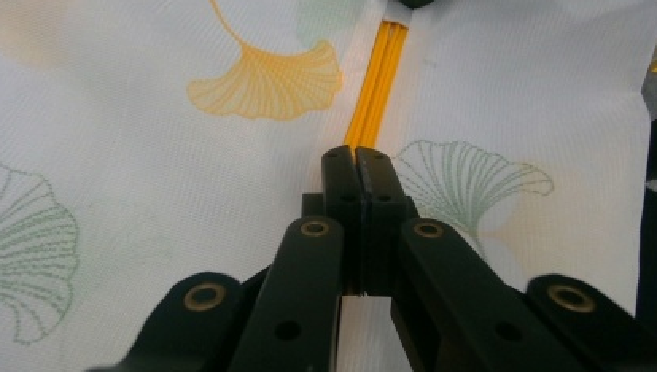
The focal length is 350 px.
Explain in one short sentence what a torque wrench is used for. A torque wrench is used to tighten a bolt or nut to a specific torque.
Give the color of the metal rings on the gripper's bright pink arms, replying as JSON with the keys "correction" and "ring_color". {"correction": "The gripper's arms are black, not bright pink.", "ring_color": "brass"}
Answer this for the image: point (x=161, y=24) closer to the camera than point (x=37, y=355)? No.
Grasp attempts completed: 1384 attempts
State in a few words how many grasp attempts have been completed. 1384 attempts
Depth comparison between point (x=377, y=175) and point (x=449, y=64): which is farther? Point (x=449, y=64).
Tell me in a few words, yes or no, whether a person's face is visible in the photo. No, no face is visible.
Estimate how far from the lens point (x=516, y=269) is. 110 mm.
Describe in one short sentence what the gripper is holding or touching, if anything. The gripper's closed tips are at the end of some thin yellow-orange sticks or strands.
What's the camera's distance to the spot seen at (x=377, y=83)? 123 mm.
